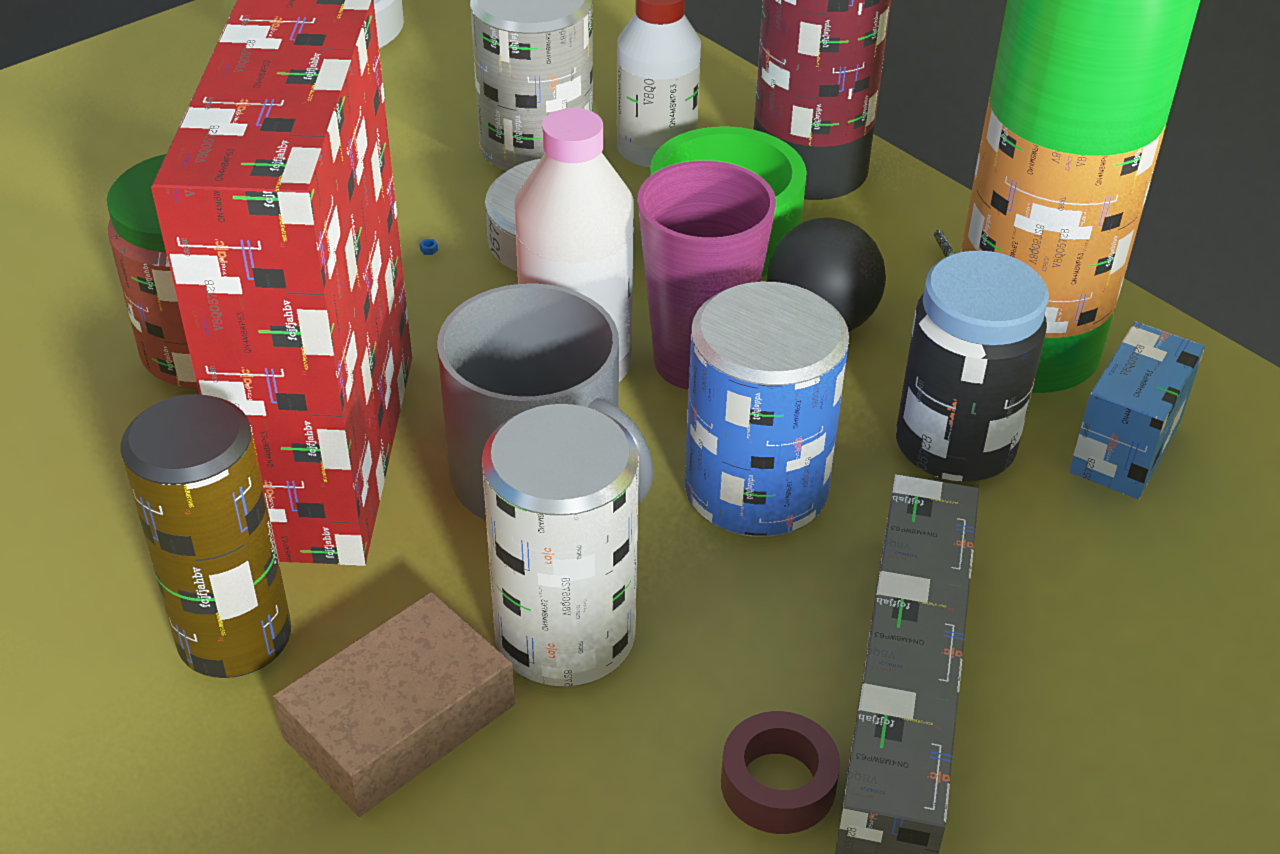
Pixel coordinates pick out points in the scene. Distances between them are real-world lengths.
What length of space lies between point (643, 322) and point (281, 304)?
29.4cm

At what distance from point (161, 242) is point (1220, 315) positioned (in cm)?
142.4

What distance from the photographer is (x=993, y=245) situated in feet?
2.793

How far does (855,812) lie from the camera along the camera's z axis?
64.8cm

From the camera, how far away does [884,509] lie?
0.832 meters

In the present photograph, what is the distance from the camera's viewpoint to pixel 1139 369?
82.7cm

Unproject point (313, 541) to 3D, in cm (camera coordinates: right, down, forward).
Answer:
(-15.8, 5.5, 78.8)

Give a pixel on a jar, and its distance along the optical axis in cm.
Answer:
(971, 365), 78.6 cm

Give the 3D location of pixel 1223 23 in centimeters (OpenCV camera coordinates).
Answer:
(86.0, -59.5, 240.5)

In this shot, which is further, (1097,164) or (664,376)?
(664,376)

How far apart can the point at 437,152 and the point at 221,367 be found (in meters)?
0.384

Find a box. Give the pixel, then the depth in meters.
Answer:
(911, 674), 0.695 meters

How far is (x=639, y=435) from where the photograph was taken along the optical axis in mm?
767

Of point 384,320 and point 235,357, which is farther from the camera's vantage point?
point 384,320

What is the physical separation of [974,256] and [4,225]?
58.7 centimetres

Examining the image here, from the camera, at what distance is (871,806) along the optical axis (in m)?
0.647

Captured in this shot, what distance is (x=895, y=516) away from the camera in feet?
2.502

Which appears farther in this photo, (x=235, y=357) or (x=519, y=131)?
(x=519, y=131)

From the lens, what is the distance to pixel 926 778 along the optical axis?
0.657 m
